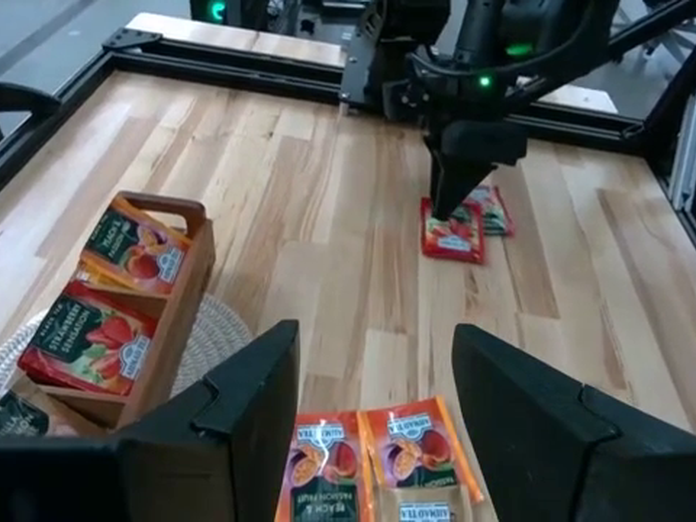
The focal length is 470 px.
Q: From where this photo was taken, how far away is the spot at (274, 67), in cm? Number only.
A: 64.9
Q: Ranking the spot at (666, 121) and the spot at (590, 355) by distance from the camera, which comes out farther?
A: spot at (666, 121)
Q: Can you tell how far the spot at (431, 181) is from the camera, in cm? Number only.
A: 49.3
Q: From the camera, how far is the spot at (628, 118), in cm? Number only.
A: 65.5
